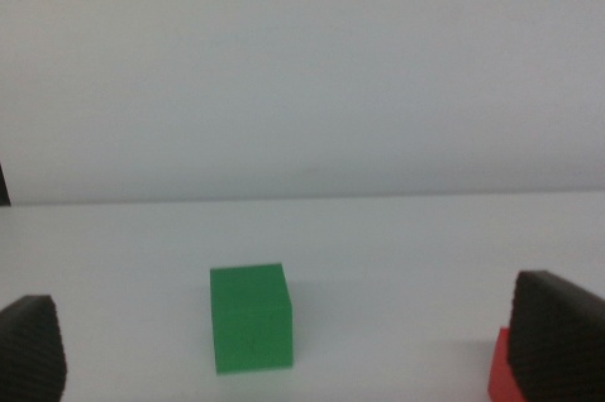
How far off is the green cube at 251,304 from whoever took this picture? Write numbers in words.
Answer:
Thirty-five centimetres.
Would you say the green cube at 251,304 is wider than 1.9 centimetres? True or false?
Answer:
True.
